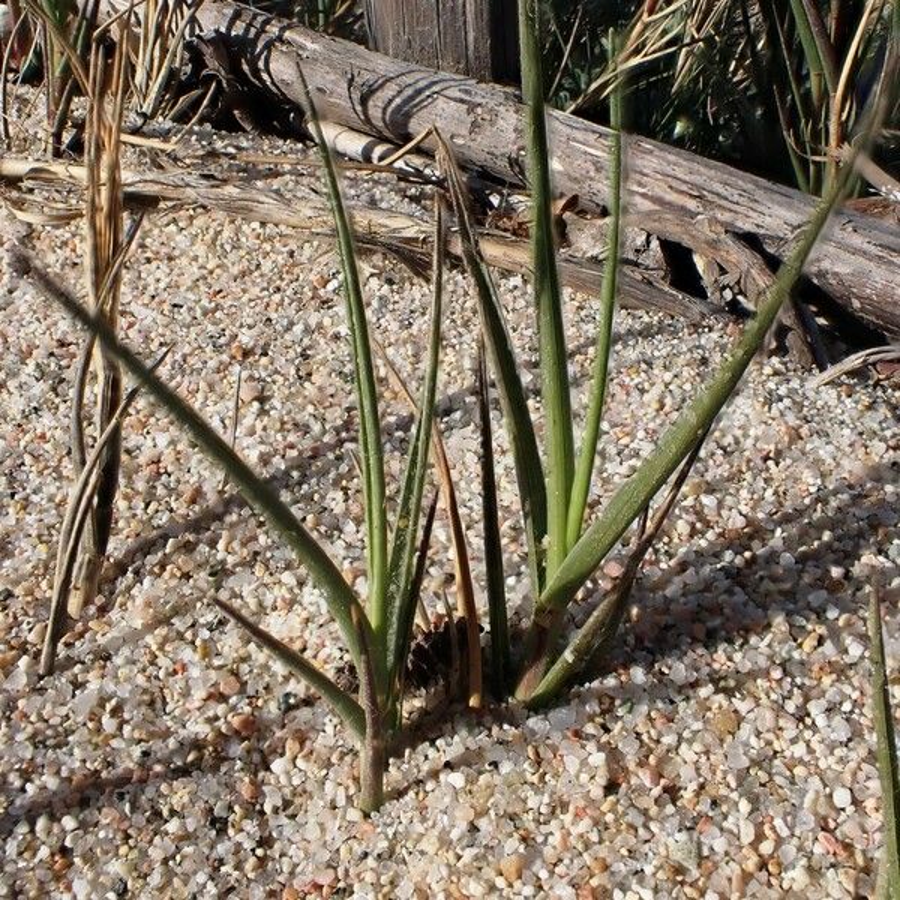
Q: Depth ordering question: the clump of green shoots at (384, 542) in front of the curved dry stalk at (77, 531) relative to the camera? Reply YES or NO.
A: YES
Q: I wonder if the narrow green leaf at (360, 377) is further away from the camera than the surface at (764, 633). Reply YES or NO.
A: NO
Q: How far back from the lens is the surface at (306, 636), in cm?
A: I'd estimate 42.3 cm.
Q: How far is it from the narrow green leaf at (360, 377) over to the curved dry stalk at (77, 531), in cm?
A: Approximately 10.2 cm.
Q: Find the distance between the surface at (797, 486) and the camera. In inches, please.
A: The surface at (797, 486) sits about 18.1 in away.
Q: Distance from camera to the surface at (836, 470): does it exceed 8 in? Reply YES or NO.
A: YES
